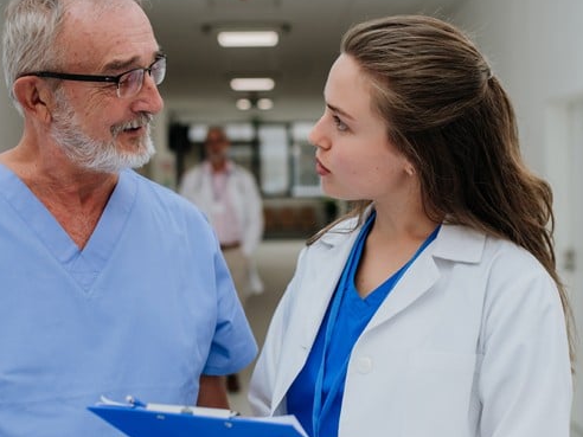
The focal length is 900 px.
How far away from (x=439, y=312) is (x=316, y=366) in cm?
20

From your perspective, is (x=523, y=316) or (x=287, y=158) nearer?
(x=523, y=316)

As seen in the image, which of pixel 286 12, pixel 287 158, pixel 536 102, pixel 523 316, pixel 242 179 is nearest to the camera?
pixel 523 316

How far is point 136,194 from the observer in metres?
1.46

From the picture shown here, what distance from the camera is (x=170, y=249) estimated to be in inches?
56.1

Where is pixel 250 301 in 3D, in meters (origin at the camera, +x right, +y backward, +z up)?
(-0.46, -10.11, -0.93)

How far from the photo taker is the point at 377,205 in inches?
54.0

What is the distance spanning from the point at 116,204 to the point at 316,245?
329 millimetres

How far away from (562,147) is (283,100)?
1209 cm

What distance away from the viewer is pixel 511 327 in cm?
115

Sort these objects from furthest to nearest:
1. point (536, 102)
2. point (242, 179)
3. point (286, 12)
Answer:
1. point (286, 12)
2. point (242, 179)
3. point (536, 102)

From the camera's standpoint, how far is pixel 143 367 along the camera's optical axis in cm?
131

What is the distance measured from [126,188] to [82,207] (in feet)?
0.27

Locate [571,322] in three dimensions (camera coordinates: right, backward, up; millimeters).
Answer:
(419, -1345, -156)

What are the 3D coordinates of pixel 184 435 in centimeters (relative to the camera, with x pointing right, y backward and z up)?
(-12, -97, -23)

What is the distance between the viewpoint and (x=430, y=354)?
1183 mm

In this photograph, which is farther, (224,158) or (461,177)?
(224,158)

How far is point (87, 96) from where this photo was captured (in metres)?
1.35

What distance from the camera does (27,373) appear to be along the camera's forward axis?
4.07 ft

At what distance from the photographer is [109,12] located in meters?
1.35

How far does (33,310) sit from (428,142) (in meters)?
0.60

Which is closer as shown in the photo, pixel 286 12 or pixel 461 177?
pixel 461 177

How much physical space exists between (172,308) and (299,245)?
58.2 ft
